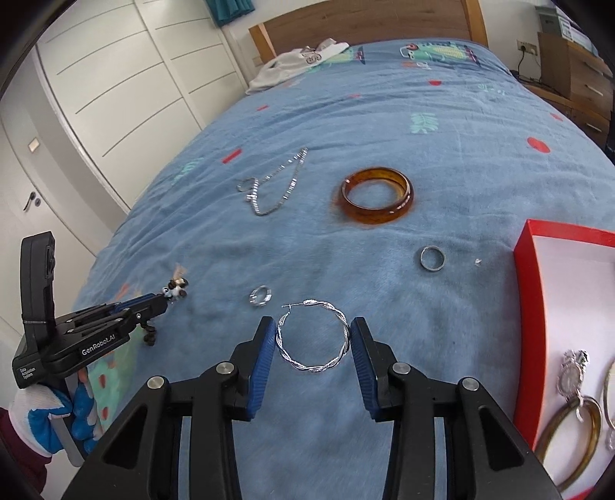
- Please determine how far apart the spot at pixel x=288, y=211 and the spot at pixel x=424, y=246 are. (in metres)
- 0.145 m.
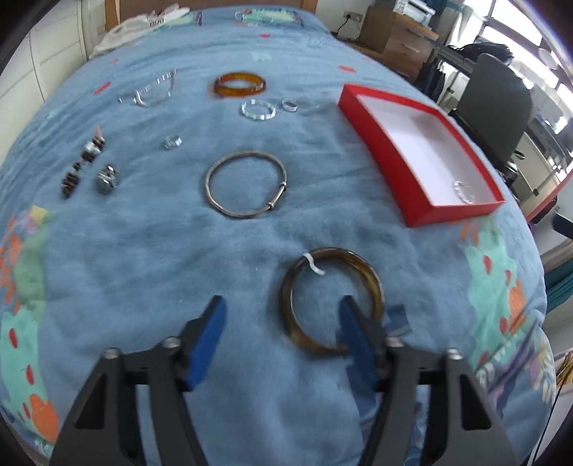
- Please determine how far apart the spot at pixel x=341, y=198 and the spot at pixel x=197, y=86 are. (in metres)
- 0.265 m.
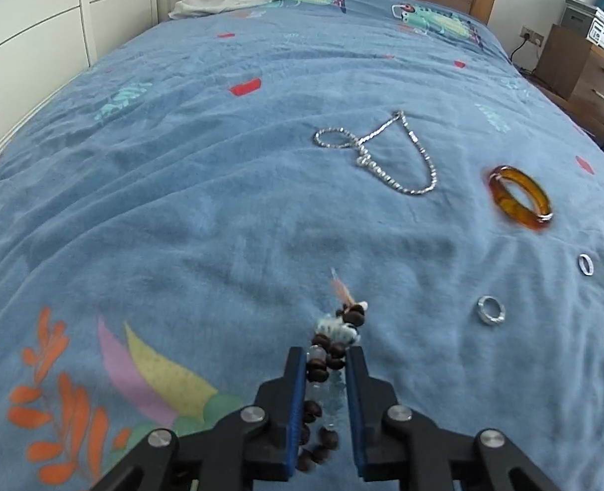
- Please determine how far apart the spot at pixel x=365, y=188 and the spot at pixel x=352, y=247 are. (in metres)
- 0.057 m.
